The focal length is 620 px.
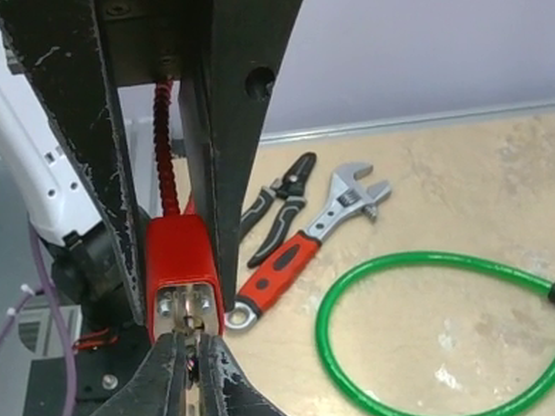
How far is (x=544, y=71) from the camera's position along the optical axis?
815mm

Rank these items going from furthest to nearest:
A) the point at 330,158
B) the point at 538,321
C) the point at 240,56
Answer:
the point at 330,158, the point at 538,321, the point at 240,56

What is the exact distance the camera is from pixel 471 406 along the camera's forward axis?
1.720 feet

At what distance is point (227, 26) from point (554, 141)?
0.679 m

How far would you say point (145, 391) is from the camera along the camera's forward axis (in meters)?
0.097

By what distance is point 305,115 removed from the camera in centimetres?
82.8

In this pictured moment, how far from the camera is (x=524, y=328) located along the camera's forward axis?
57.2 cm

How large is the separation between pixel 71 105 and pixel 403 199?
577mm

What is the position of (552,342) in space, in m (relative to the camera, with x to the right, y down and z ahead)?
(0.239, 0.119, 0.562)

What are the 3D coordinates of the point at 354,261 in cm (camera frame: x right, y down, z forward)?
(7.5, 5.5, 63.3)

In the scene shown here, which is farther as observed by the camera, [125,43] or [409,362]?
[409,362]

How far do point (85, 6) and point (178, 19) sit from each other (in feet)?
0.143

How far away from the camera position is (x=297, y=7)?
13.9 centimetres

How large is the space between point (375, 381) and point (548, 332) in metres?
0.160

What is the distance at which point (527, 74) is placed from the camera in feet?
2.673

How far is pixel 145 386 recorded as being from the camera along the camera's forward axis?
0.099 meters

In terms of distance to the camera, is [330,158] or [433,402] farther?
[330,158]

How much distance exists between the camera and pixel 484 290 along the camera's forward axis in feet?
1.980

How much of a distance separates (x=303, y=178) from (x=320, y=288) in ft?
0.488

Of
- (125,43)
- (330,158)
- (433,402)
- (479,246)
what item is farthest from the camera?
(330,158)

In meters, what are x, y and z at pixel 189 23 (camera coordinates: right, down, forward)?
(-0.024, -0.049, 0.165)

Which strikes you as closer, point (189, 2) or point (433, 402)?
point (189, 2)
